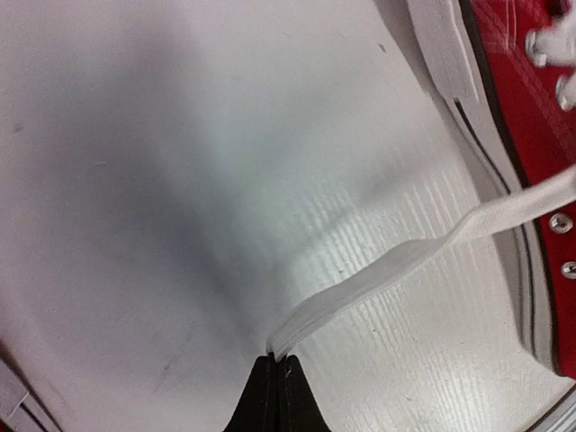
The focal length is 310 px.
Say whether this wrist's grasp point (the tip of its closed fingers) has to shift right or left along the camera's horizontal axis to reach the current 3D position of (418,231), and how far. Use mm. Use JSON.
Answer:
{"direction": "right", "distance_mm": 54}

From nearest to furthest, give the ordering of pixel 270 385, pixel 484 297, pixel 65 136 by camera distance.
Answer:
1. pixel 270 385
2. pixel 65 136
3. pixel 484 297

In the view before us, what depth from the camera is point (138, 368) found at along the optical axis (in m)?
0.109

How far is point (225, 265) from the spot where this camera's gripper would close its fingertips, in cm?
4.0

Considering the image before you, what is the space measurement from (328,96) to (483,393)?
0.590 feet

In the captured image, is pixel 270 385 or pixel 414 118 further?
pixel 414 118

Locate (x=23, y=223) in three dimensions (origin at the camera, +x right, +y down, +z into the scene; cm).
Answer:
(-10.7, 0.5, 9.7)

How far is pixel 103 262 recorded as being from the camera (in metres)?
0.102

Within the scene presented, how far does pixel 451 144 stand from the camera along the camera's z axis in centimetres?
10.8

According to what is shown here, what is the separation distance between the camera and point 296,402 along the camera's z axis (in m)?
0.065

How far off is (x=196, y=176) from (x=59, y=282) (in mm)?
74

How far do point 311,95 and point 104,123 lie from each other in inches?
2.97

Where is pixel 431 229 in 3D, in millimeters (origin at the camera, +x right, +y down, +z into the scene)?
(60, 8, 111)

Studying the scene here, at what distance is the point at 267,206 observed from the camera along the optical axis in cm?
10.5

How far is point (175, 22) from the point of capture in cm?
9.3

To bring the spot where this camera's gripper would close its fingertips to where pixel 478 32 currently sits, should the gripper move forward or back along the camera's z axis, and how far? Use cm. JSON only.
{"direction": "back", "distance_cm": 2.5}

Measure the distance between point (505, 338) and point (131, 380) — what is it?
0.186 metres

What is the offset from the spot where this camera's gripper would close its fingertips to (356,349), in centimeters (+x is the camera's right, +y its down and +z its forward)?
(3.1, 0.6, 2.2)

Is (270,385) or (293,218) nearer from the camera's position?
(270,385)

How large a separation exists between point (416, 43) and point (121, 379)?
18.8 centimetres

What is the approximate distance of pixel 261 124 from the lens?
0.101 m

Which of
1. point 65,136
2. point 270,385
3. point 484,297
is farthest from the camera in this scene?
point 484,297

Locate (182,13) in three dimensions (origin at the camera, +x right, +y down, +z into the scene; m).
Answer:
(-0.036, -0.072, 0.093)

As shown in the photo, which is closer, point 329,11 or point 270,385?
point 270,385

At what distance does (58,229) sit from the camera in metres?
0.099

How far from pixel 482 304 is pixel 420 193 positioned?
2.65 inches

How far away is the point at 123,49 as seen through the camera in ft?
0.305
